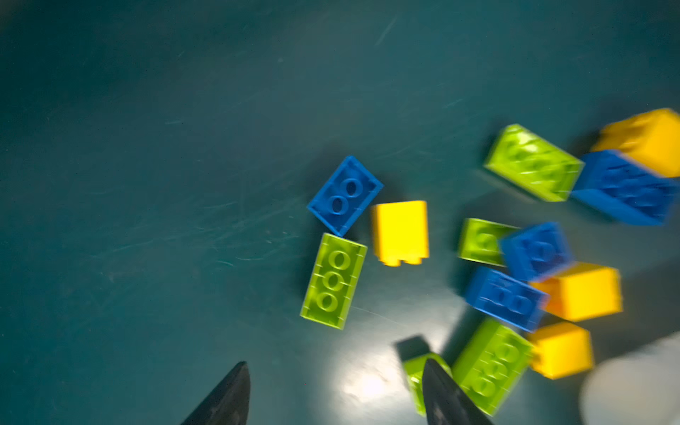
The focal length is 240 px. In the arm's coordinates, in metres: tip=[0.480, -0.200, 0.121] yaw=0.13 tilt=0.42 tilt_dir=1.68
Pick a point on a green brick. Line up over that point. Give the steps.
Green brick: at (532, 163)
Going straight down, the gripper lands at: (333, 295)
Offset right in the picture ≈ 0.159 m
Offset up in the picture ≈ 0.095 m
Picture right, in the arm's axes = (cos(yaw), sin(yaw)) = (cos(0.13), sin(0.13)) = (0.992, 0.130)
Picture up, in the arm's axes = (-sin(yaw), cos(yaw)) = (-0.130, 0.992)
Move = offset right × picture right + offset up × picture up = 0.159 × (0.992, 0.130) + 0.095 × (-0.130, 0.992) = (0.145, 0.115) m
Target = tip + move = (0.480, -0.200) + (0.145, 0.115) = (0.625, -0.085) m
Distance to move = √(0.145² + 0.115²) = 0.185 m
Lined up already (within 0.02 m)? 0.185 ≥ 0.02, so no
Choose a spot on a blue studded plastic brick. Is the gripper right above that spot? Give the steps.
Blue studded plastic brick: at (350, 189)
Going straight down, the gripper lands at: (333, 295)
Offset right in the picture ≈ 0.015 m
Offset up in the picture ≈ 0.076 m
Picture right, in the arm's axes = (cos(yaw), sin(yaw)) = (cos(0.13), sin(0.13)) = (0.992, 0.130)
Picture up, in the arm's axes = (-sin(yaw), cos(yaw)) = (-0.130, 0.992)
Move = offset right × picture right + offset up × picture up = 0.015 × (0.992, 0.130) + 0.076 × (-0.130, 0.992) = (0.005, 0.077) m
Target = tip + move = (0.480, -0.200) + (0.005, 0.077) = (0.485, -0.123) m
Distance to move = √(0.005² + 0.077²) = 0.077 m
Lined up (within 0.02 m)? 0.077 ≥ 0.02, so no
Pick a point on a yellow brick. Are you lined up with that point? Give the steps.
Yellow brick: at (400, 219)
Going straight down, the gripper lands at: (333, 295)
Offset right in the picture ≈ 0.049 m
Offset up in the picture ≈ 0.055 m
Picture right, in the arm's axes = (cos(yaw), sin(yaw)) = (cos(0.13), sin(0.13)) = (0.992, 0.130)
Picture up, in the arm's axes = (-sin(yaw), cos(yaw)) = (-0.130, 0.992)
Move = offset right × picture right + offset up × picture up = 0.049 × (0.992, 0.130) + 0.055 × (-0.130, 0.992) = (0.041, 0.061) m
Target = tip + move = (0.480, -0.200) + (0.041, 0.061) = (0.521, -0.139) m
Distance to move = √(0.041² + 0.061²) = 0.073 m
Lined up (within 0.02 m)? 0.073 ≥ 0.02, so no
